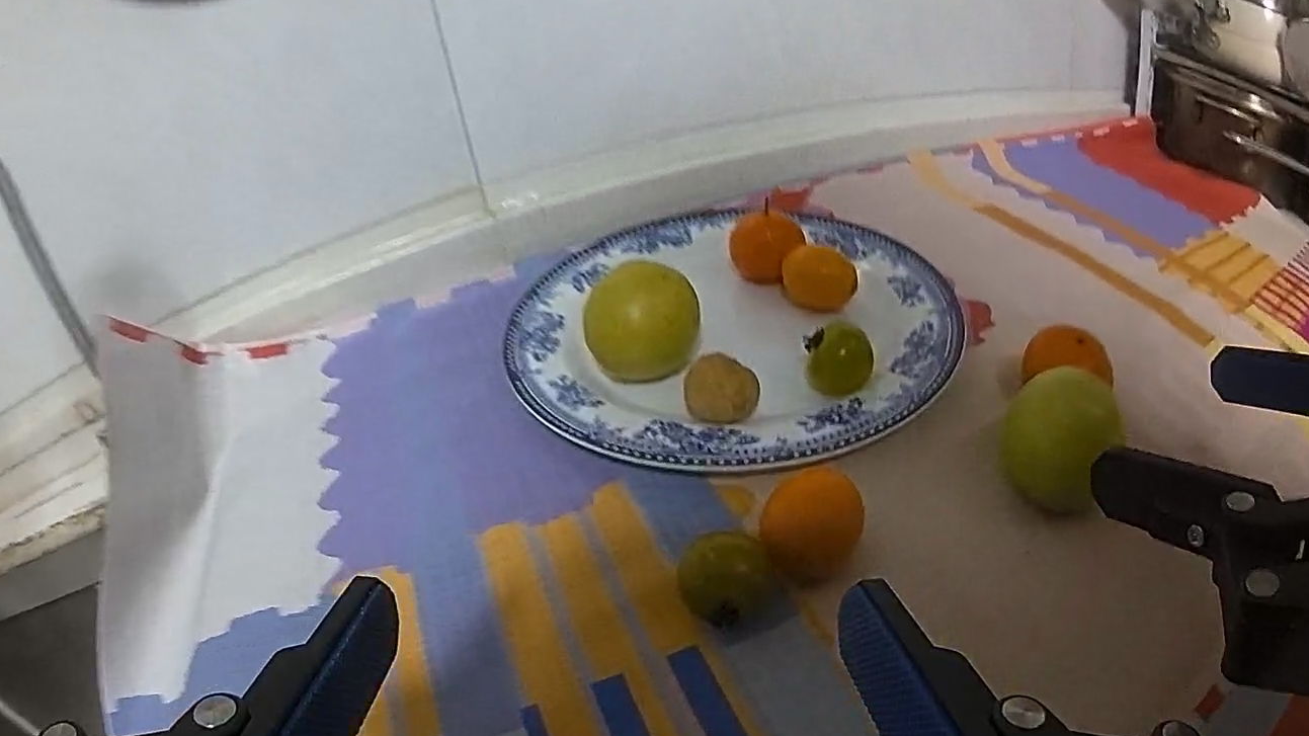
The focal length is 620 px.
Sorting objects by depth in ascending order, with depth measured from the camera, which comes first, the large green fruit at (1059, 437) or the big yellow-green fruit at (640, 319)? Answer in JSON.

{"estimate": "the large green fruit"}

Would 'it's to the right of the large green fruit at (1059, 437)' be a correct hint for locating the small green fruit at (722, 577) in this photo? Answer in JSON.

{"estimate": "no"}

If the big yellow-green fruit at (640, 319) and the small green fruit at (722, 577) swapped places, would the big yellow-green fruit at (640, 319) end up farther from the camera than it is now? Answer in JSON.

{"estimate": "no"}

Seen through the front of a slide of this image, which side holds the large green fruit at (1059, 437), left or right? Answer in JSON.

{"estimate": "right"}

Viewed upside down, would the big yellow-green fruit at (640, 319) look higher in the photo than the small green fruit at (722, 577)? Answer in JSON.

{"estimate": "no"}

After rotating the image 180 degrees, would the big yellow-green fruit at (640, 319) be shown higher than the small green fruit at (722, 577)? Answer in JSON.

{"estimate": "no"}

